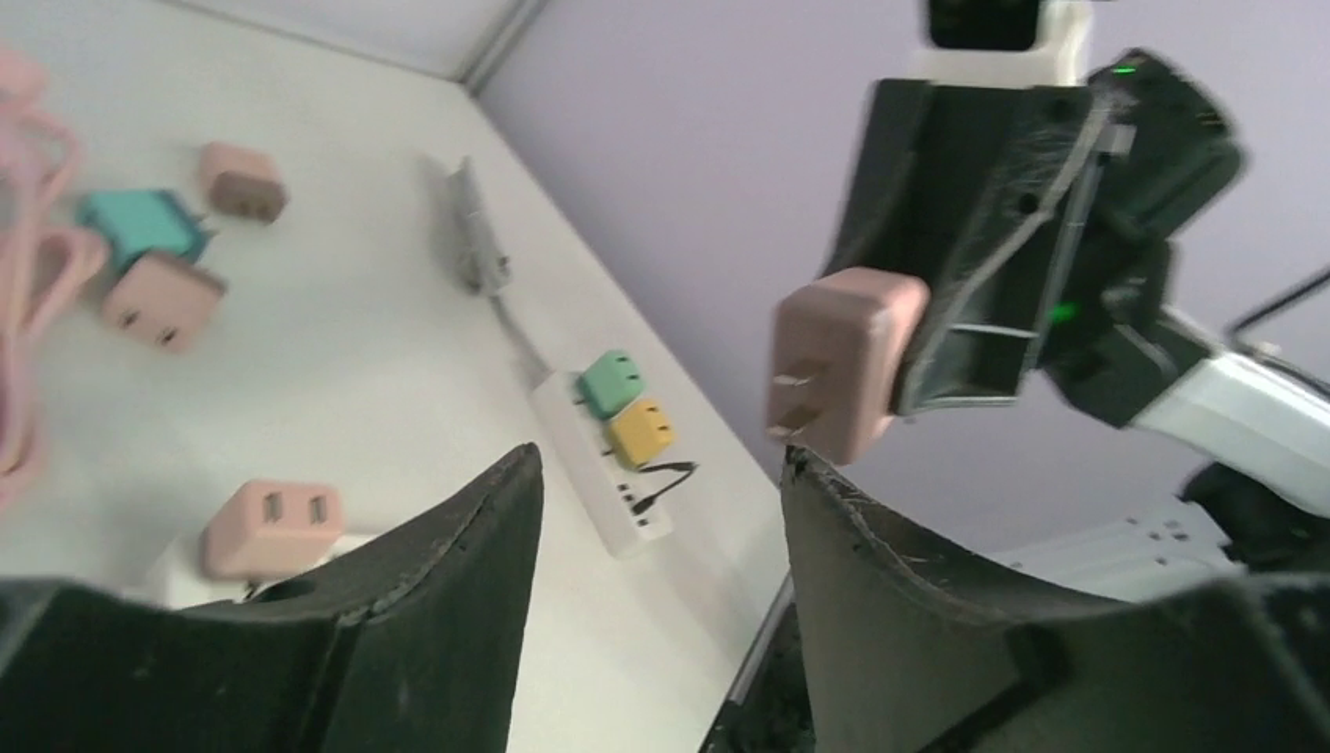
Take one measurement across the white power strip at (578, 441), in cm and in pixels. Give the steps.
Physical span ≈ 15.7 cm
Opposite edges: (540, 384), (646, 544)
Span in the image = √((646 - 540)² + (544 - 384)²) = 192 px
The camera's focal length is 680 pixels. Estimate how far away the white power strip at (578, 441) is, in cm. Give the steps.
Distance from the camera = focal length · physical span / span in the image = 680 · 15.7 / 192 = 55.6 cm
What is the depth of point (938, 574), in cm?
7.8
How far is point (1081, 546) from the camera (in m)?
0.472
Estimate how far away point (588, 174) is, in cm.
86.5
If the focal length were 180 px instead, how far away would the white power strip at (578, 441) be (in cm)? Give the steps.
Distance from the camera = focal length · physical span / span in the image = 180 · 15.7 / 192 = 14.7 cm
